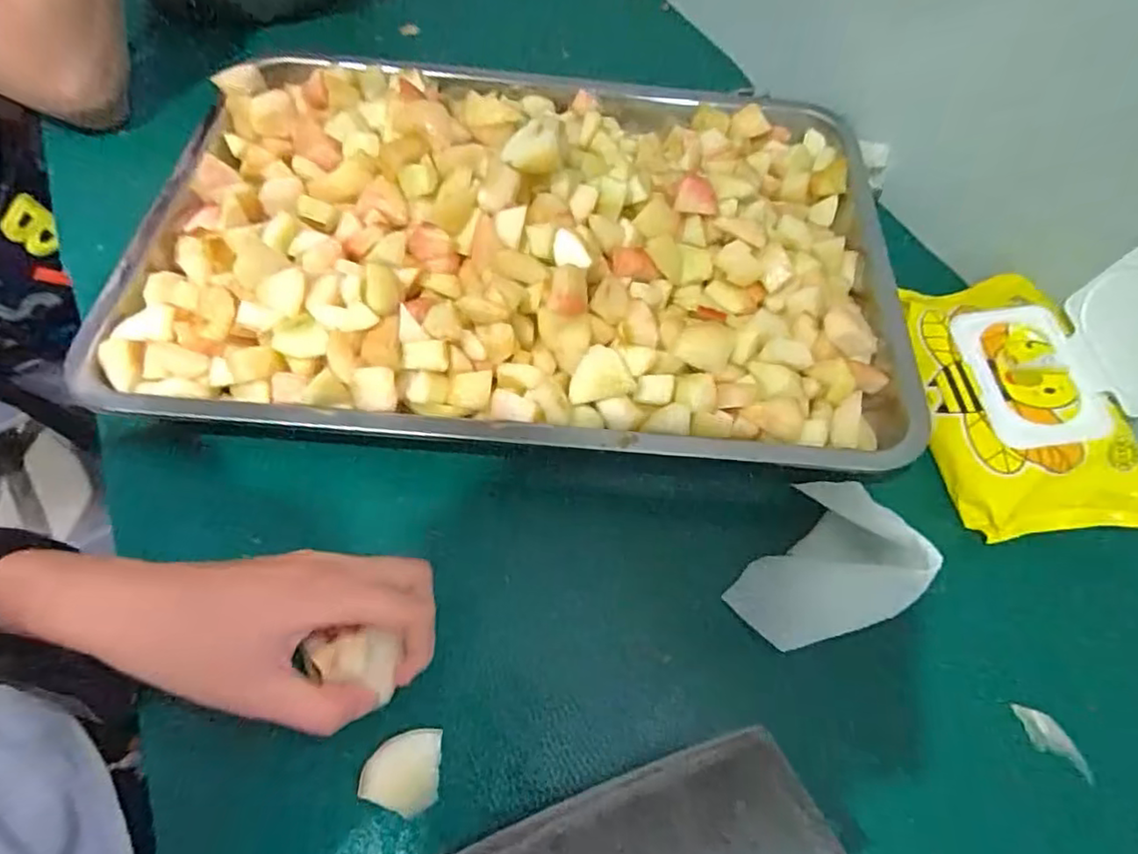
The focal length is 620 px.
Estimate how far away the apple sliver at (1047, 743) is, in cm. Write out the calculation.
Edges: (1013, 703), (1093, 783)
Actual size ≈ 5.8 cm
Size in the image = sqrt((1093 - 1013)^2 + (783 - 703)^2) = 113 px
Depth = focal length * actual size / size in the image = 620 * 5.8 / 113 = 31.8 cm
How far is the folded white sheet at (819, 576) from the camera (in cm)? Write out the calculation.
Edges: (889, 509), (775, 648)
Actual size ≈ 9.9 cm
Size in the image = sqrt((889 - 775)^2 + (648 - 509)^2) = 180 px
Depth = focal length * actual size / size in the image = 620 * 9.9 / 180 = 34.1 cm
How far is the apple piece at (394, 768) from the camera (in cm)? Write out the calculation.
Edges: (410, 730), (409, 819)
Actual size ≈ 4.2 cm
Size in the image = sqrt((410 - 409)^2 + (819 - 730)^2) = 89 px
Depth = focal length * actual size / size in the image = 620 * 4.2 / 89 = 29.3 cm
